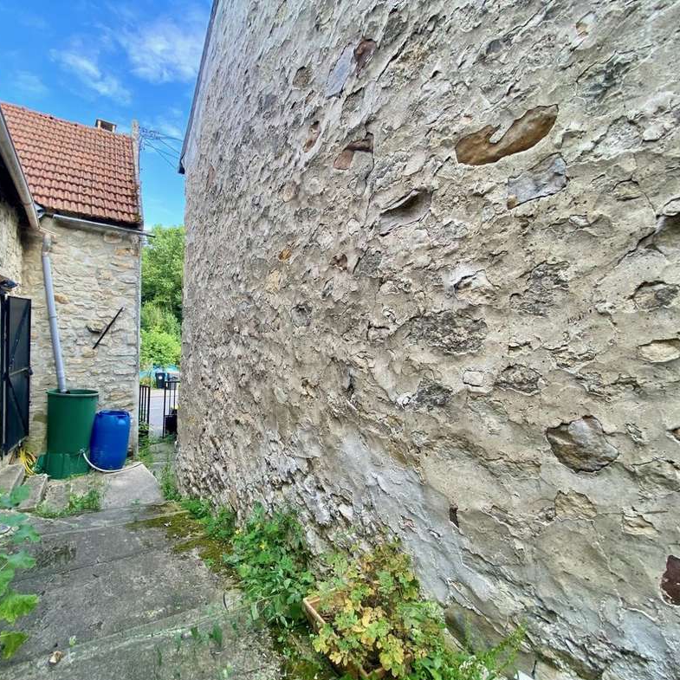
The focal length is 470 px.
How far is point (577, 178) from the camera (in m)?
1.33
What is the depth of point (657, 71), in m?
1.24
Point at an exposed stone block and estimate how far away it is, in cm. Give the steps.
Position in the image: (509, 139)
Edge pixels: (456, 158), (558, 114)
Span in the image = sqrt((558 - 456)**2 + (158 - 114)**2) = 111 px
Physical span ~ 34.1 cm
Depth = focal length * physical span / span in the image = 470 * 34.1 / 111 = 144.4 cm
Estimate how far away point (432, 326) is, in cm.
161.9
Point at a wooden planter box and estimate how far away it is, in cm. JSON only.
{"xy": [341, 668], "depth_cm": 166.2}
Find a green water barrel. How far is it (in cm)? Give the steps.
Position in the image: (68, 431)
Edge pixels: (60, 478), (75, 390)
Span in the image = sqrt((75 - 60)**2 + (478 - 390)**2) = 89 px
Physical span ~ 94.4 cm
Depth = focal length * physical span / span in the image = 470 * 94.4 / 89 = 498.5 cm
